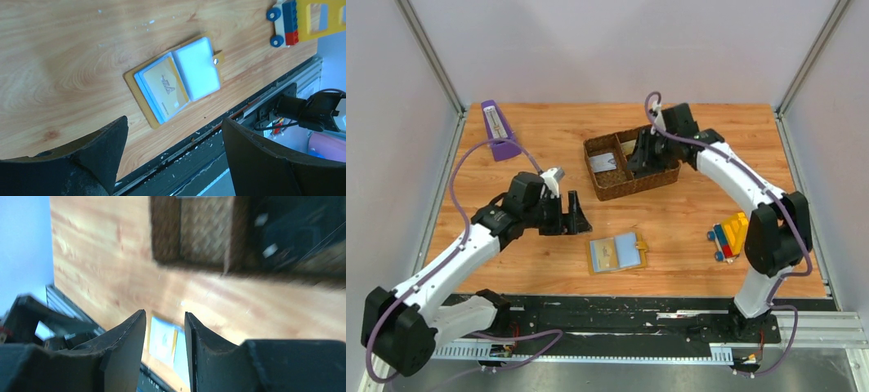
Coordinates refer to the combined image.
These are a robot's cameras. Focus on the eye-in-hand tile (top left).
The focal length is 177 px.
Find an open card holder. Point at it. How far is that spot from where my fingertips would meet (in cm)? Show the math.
Where the fingertips would meet: pixel (174, 120), depth ≈ 14.9 cm
Open card holder: pixel (200, 65), depth ≈ 28.6 cm
Ahead = object depth − fingertip depth = 28.6 − 14.9 = 13.7 cm
Right of the fingertips ≈ 4.0 cm
Down from the fingertips ≈ -7.3 cm
Distance = √(ahead² + right² + down²) = √(13.7² + 4.0² + (-7.3)²) = 16.0 cm
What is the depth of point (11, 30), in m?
0.17
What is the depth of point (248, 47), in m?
0.38
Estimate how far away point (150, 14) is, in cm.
24.7
